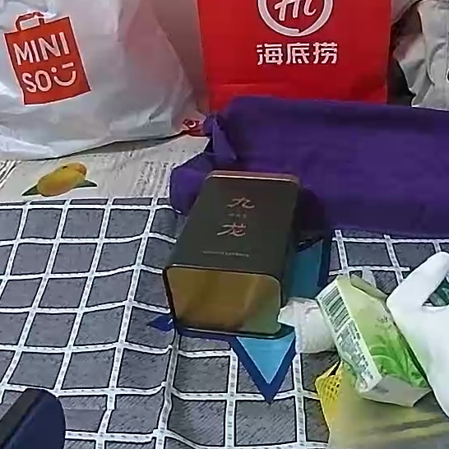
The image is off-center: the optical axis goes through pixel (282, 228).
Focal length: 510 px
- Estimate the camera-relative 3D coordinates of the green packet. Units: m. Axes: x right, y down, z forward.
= (0.049, 0.051, 0.264)
